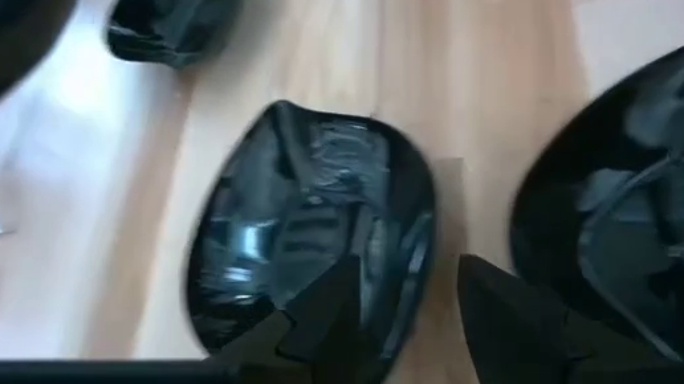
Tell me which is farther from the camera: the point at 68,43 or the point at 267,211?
the point at 68,43

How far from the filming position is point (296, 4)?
0.701ft

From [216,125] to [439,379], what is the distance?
0.14 metres

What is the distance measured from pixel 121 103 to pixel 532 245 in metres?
0.22

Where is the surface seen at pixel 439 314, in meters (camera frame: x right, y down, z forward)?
(0.030, 0.037, 0.127)

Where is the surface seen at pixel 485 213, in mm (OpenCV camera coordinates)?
(46, 7, 134)

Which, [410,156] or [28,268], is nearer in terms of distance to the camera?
[410,156]

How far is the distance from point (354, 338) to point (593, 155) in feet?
0.25

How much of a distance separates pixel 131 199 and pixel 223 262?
9.5 centimetres

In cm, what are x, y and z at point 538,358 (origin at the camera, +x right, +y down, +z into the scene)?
(3.0, 2.5, 6.2)

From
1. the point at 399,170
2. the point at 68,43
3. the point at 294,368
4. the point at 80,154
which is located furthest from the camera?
the point at 68,43

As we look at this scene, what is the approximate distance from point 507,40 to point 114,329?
189mm

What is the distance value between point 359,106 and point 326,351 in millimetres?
120

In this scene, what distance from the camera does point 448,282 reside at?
5.12 inches

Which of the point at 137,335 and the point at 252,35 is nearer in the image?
the point at 137,335

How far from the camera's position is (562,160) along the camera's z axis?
0.11 meters

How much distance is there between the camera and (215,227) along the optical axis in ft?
0.45

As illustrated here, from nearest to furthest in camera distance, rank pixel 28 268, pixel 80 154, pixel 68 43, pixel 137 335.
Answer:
pixel 137 335, pixel 28 268, pixel 80 154, pixel 68 43

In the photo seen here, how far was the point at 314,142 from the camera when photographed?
13.7cm

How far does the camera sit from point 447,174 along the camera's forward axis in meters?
0.14

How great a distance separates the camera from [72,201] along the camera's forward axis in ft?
0.72

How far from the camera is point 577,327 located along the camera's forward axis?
2.51 inches

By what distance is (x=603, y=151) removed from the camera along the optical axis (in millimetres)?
105
